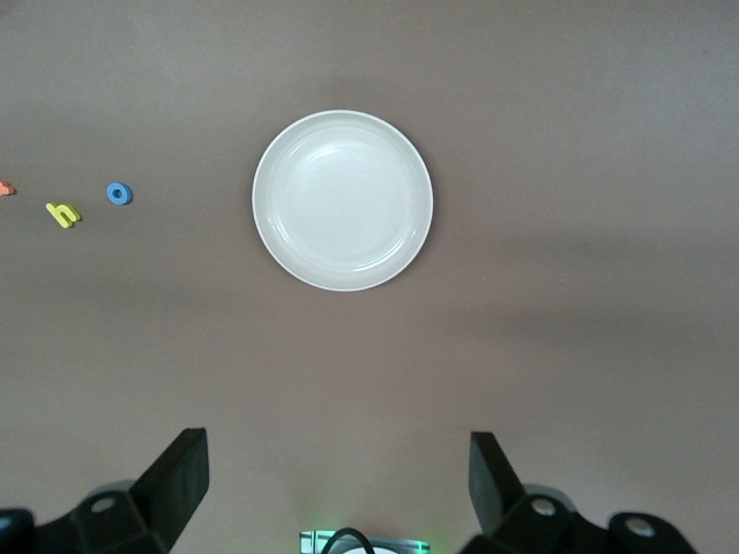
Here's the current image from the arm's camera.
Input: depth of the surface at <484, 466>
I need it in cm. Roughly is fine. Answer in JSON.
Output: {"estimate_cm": 13}
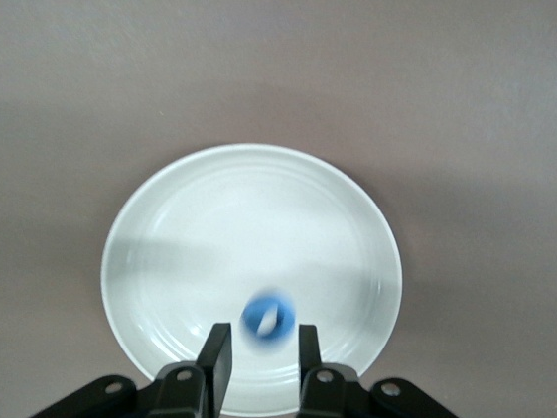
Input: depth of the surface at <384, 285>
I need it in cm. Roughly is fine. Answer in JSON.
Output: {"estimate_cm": 26}
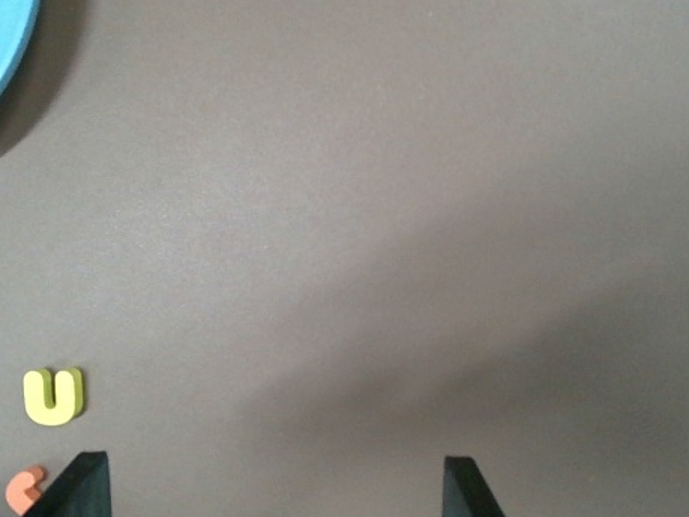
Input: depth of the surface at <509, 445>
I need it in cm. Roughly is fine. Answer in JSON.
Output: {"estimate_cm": 25}
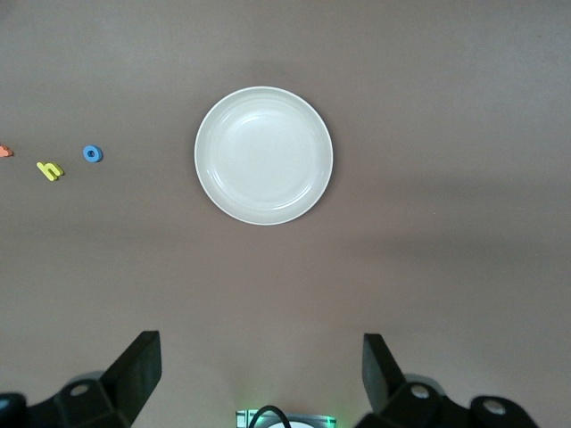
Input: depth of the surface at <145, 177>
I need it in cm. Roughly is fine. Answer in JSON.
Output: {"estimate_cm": 54}
